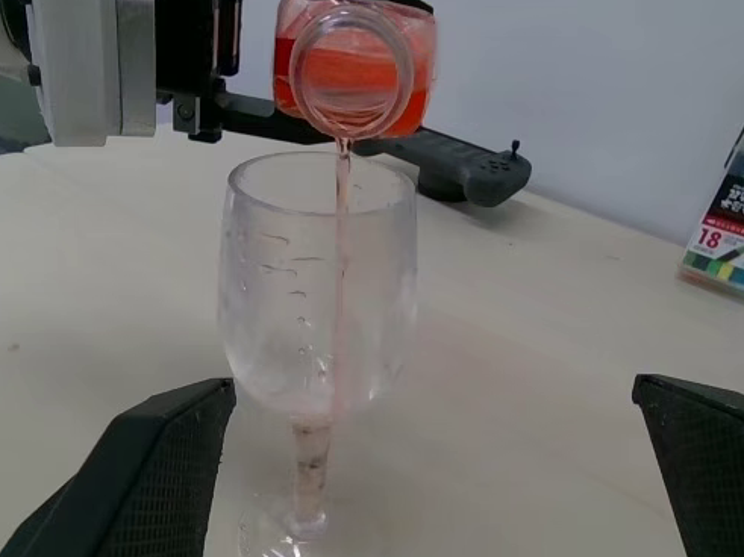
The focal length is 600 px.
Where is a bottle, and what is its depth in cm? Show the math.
Position in the image: (355, 56)
Edge pixels: (275, 56), (432, 79)
Size in the image = √((432 - 275)² + (79 - 56)²) = 159 px
Actual size ≈ 5.7 cm
Depth = focal length · actual size / size in the image = 600 · 5.7 / 159 = 21.5 cm
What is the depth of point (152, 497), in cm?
6.9
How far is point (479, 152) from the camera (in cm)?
65.9
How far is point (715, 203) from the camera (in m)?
0.547
